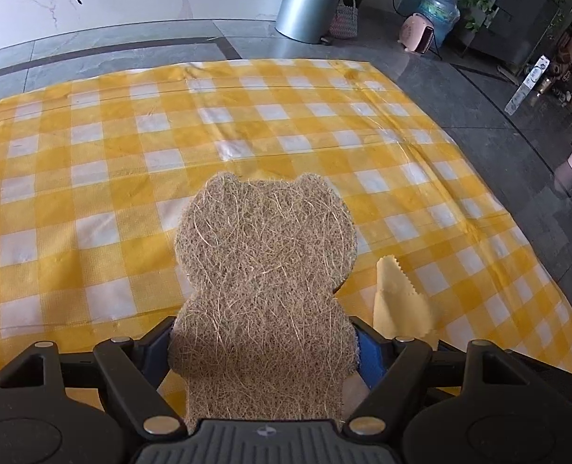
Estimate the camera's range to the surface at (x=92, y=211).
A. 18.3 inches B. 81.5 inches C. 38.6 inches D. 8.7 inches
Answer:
D
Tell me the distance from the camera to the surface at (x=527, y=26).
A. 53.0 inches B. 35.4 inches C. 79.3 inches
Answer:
C
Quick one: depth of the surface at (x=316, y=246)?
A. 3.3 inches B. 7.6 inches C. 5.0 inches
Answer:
C
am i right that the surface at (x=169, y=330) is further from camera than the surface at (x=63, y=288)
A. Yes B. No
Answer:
B
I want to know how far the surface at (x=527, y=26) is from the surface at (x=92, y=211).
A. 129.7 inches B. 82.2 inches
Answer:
A
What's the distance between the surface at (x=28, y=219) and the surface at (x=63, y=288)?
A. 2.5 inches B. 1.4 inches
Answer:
A
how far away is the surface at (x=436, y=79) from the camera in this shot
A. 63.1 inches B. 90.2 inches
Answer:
A
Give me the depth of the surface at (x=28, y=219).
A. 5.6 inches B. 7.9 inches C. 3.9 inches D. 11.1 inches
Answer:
B
